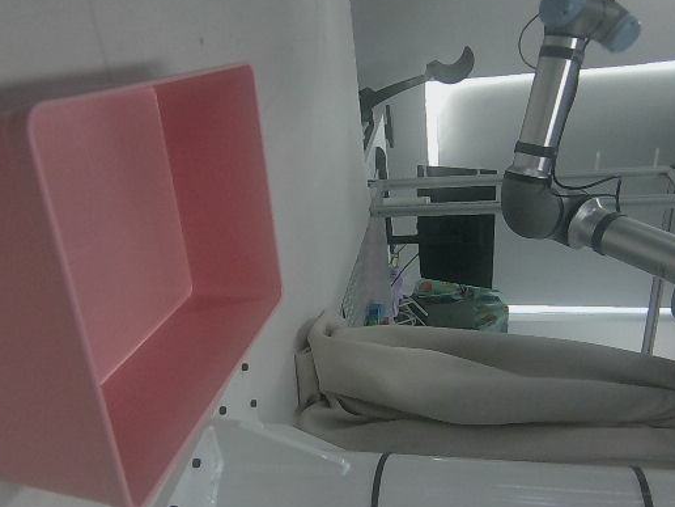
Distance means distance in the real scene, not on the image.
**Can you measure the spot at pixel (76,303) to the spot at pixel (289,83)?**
79.9 centimeters

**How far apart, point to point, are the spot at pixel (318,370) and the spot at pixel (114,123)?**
61.7 centimeters

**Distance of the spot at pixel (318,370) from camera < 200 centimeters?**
Yes

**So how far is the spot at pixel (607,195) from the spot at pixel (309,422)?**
80.5 centimeters

